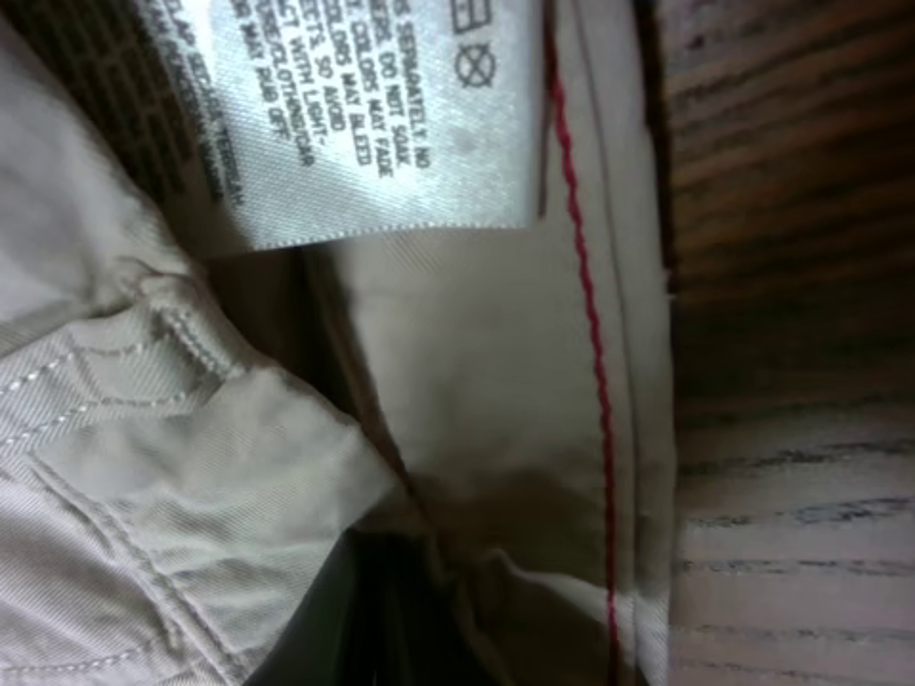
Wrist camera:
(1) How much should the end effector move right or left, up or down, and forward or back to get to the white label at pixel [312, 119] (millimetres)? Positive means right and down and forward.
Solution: (-5, -66, -10)
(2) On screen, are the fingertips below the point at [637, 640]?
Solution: no
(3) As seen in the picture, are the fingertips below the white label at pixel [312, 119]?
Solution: yes
